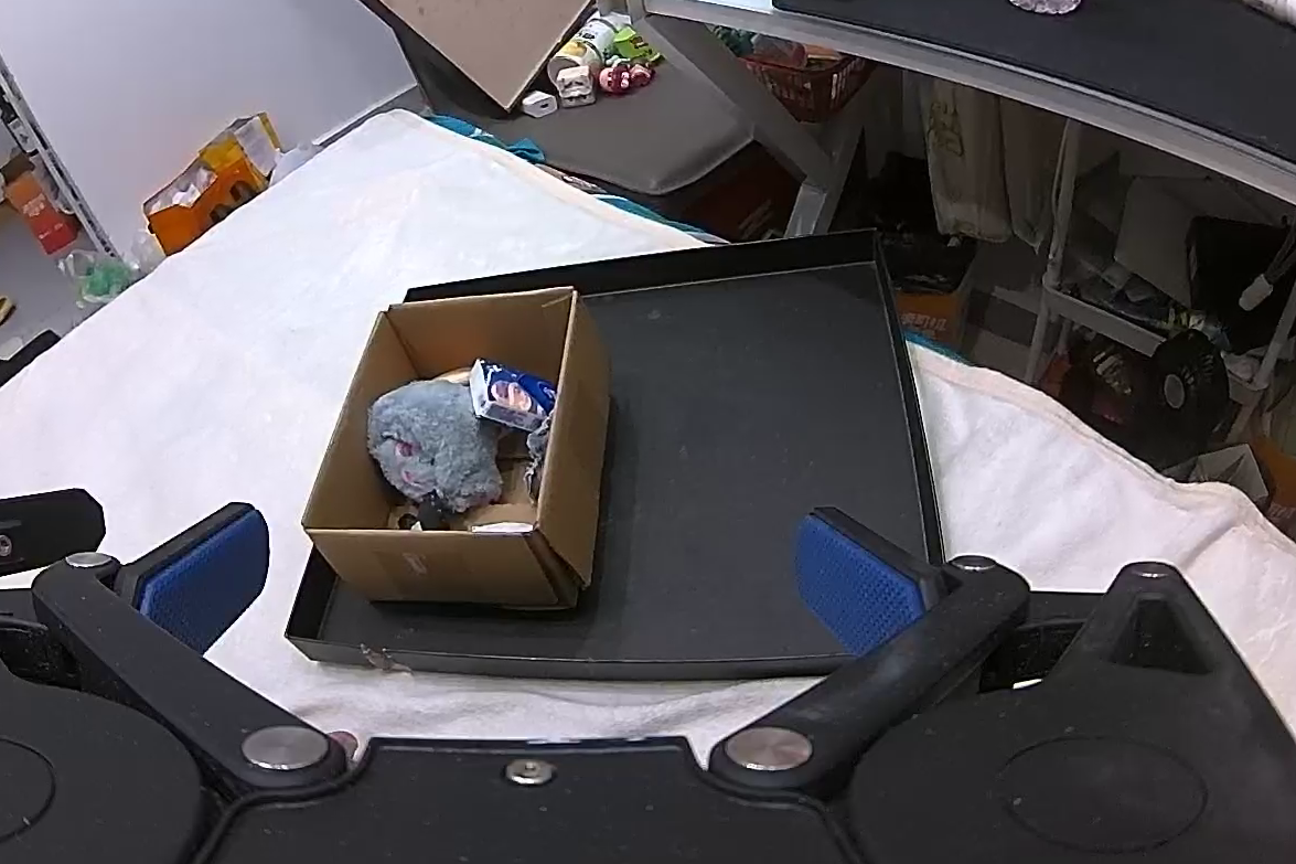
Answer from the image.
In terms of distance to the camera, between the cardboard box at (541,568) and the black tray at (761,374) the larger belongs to the black tray.
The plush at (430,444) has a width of 3.5 inches.
